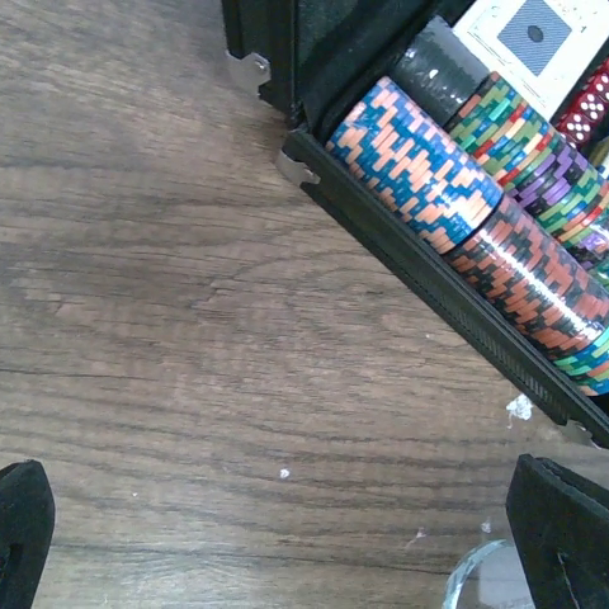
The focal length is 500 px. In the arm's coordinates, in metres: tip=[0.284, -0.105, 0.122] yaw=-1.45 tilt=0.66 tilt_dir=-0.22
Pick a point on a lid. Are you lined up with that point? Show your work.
Lid: at (296, 51)
Where the gripper would land if lowered straight down: (211, 444)
Gap right in the picture ≈ 0.018 m
Gap up in the picture ≈ 0.135 m
Picture right, in the arm's axes = (cos(yaw), sin(yaw)) = (cos(-1.45), sin(-1.45)) = (0.121, -0.993)
Picture up, in the arm's axes = (-sin(yaw), cos(yaw)) = (0.993, 0.121)
Move = gap right × picture right + gap up × picture up = 0.018 × (0.121, -0.993) + 0.135 × (0.993, 0.121) = (0.136, -0.002) m
Goal = tip + move = (0.284, -0.105) + (0.136, -0.002) = (0.420, -0.107) m
Length of the move = √(0.136² + (-0.002)²) = 0.136 m
Lined up (within 0.02 m)? 0.136 ≥ 0.02, so no
